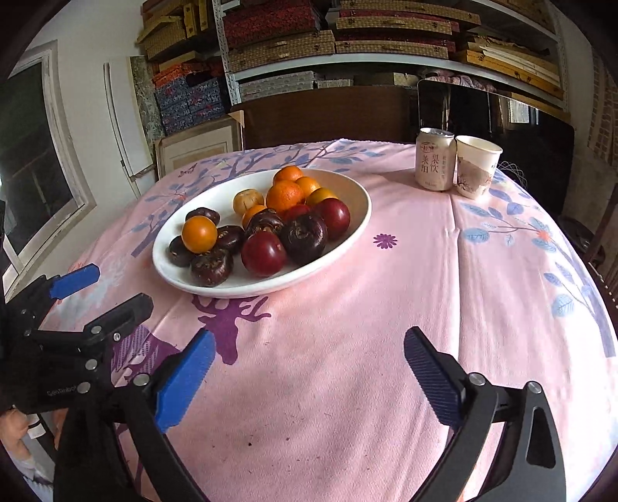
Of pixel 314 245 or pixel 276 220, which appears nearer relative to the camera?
pixel 314 245

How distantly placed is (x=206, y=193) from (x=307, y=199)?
17.3 cm

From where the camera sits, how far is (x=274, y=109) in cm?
99.9

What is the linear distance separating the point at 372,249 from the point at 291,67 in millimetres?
1128

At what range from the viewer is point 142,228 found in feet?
1.171

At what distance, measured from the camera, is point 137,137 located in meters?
1.036

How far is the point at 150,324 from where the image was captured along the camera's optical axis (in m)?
0.196

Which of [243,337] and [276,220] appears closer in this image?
[243,337]

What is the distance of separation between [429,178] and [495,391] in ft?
1.083

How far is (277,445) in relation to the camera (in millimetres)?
113

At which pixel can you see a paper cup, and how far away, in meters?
(477, 166), 0.248 meters

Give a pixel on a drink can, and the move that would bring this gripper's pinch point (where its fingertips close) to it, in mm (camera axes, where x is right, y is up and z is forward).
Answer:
[435, 159], offset (177, 185, 154)

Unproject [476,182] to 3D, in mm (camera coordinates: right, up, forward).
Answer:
(236, 115, 265)

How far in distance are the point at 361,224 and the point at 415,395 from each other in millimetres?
145

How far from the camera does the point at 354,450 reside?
4.18 inches

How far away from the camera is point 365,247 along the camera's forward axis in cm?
23.9

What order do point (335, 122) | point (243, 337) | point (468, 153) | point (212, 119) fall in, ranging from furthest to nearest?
point (212, 119), point (335, 122), point (468, 153), point (243, 337)

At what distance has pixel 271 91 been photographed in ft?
3.209

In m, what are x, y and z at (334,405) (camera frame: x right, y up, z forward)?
(0.015, -0.090, 0.132)
